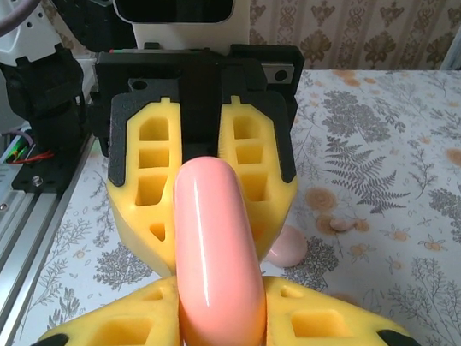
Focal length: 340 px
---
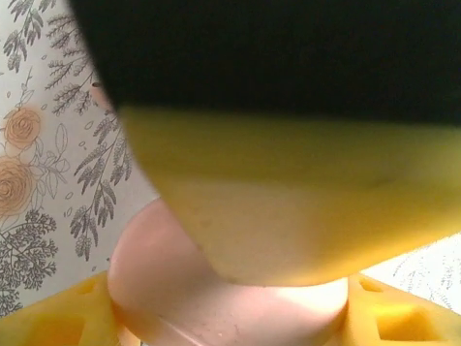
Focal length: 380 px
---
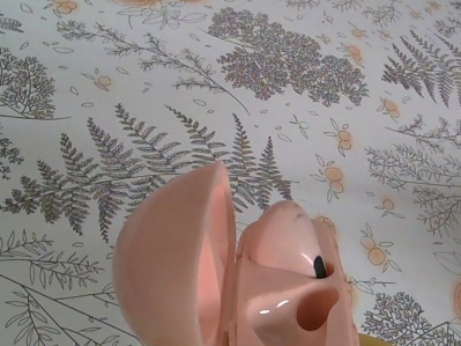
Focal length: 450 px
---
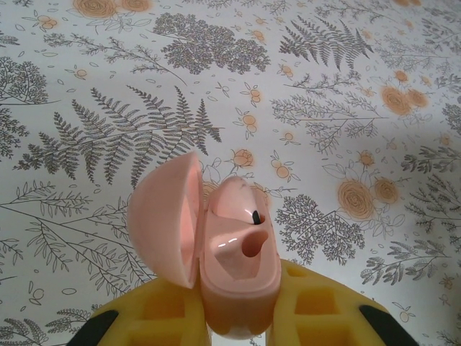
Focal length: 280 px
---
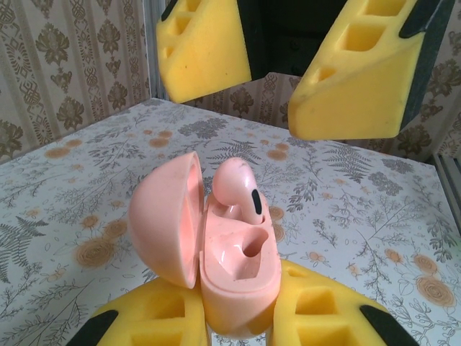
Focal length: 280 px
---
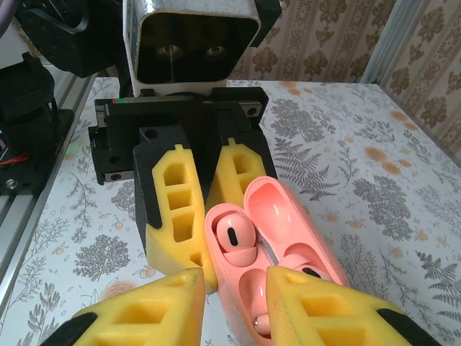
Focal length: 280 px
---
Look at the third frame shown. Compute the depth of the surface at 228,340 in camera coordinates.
7.0 cm.
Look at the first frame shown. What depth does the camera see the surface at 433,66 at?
77.9 cm.
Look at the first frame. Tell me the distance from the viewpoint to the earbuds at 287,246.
36.0 cm.
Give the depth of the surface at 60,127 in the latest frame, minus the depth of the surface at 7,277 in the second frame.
24.2 cm.
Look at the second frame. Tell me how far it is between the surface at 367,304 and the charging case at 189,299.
3.3 cm.
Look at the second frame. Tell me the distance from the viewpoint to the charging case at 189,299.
6.7 cm.
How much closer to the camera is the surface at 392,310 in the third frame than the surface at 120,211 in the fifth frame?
13.7 cm.
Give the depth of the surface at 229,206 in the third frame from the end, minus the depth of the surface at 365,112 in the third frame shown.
-25.6 cm.
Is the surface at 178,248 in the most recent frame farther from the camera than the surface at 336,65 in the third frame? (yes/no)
No.
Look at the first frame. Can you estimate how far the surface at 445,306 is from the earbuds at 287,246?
16.2 cm.
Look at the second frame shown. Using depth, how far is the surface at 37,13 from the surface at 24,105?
7.2 cm.
